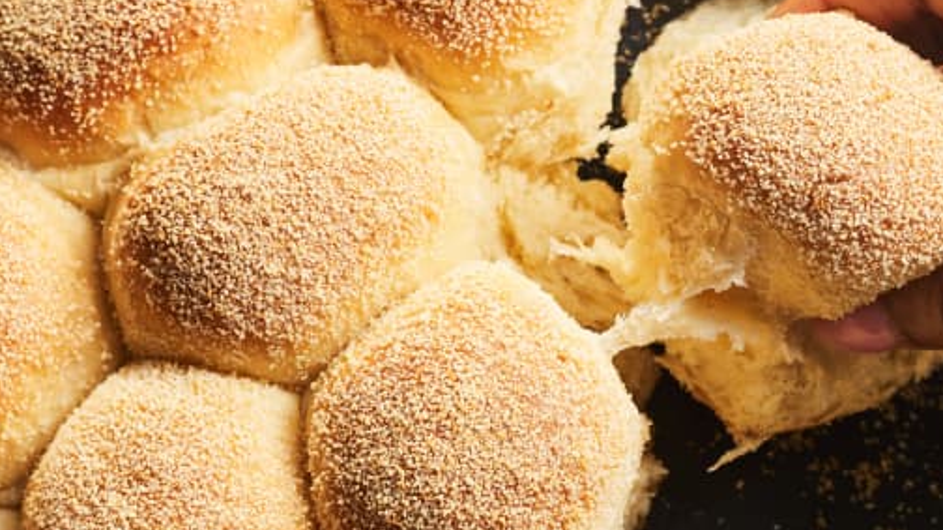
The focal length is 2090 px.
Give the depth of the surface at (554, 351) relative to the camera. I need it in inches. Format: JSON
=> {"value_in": 16.2}
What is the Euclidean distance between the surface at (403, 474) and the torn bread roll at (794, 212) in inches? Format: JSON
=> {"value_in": 3.7}
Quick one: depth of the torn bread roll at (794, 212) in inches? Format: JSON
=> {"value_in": 16.5}
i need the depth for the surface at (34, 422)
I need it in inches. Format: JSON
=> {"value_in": 16.7}
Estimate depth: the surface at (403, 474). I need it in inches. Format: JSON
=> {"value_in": 15.9}
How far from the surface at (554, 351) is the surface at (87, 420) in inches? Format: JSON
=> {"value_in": 3.7}
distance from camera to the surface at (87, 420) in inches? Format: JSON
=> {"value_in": 16.5}
